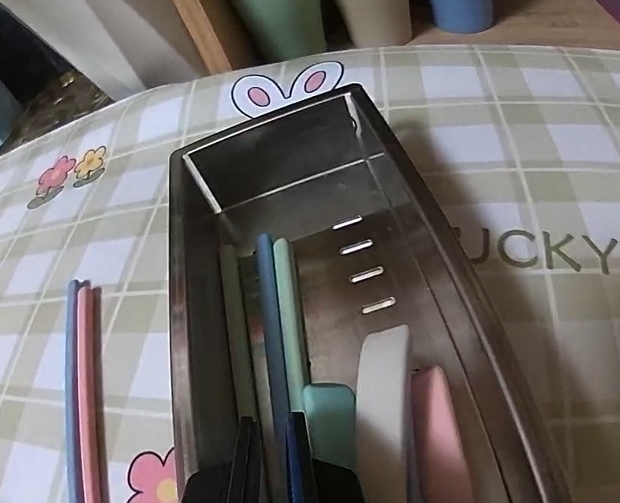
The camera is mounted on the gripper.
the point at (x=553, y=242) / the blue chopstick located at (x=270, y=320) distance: 0.124 m
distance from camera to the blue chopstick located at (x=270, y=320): 0.183 m
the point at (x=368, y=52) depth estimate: 0.299 m
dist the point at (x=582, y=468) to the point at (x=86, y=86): 0.627 m
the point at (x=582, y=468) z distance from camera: 0.120 m
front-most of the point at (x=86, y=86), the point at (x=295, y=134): The point at (x=295, y=134)
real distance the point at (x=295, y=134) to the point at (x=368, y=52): 0.121 m
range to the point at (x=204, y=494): 0.082 m
